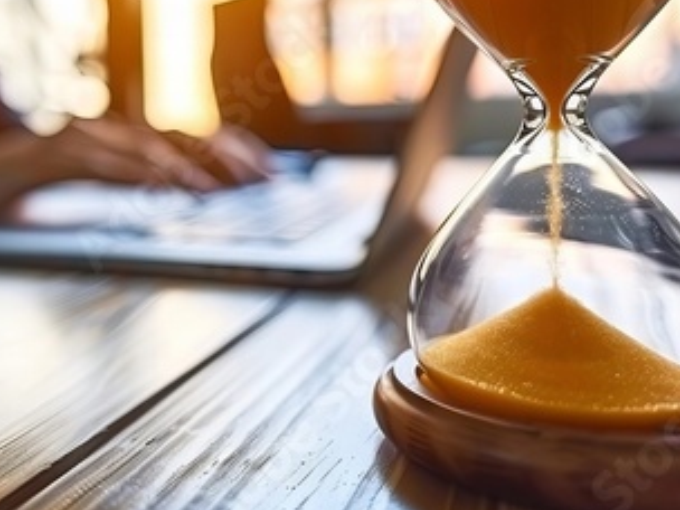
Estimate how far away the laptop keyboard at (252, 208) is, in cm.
71.8
